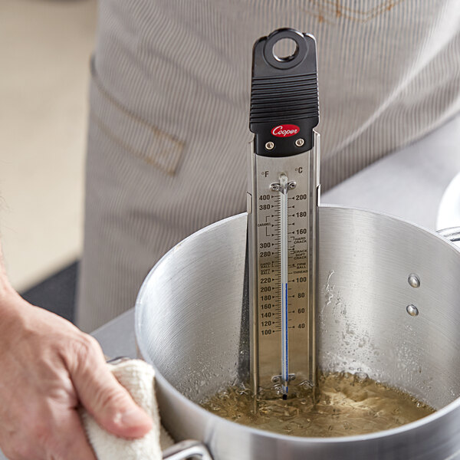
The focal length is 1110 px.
How far is the black plastic thermometer handle near x=284, y=96 from me, looking through this camera? -> 755 mm
Which one is deeper in the image, the spot at x=349, y=307 or the red logo plate? -> the spot at x=349, y=307
Taking depth into account, what's the distance between the red logo plate near x=285, y=130 and the spot at x=349, y=307? -> 197 mm
Checking: how far is the spot at x=300, y=386 from the black plastic thermometer handle near x=284, y=96? -> 255 mm
What's the range from the camera to the spot at x=235, y=227? -> 846 mm
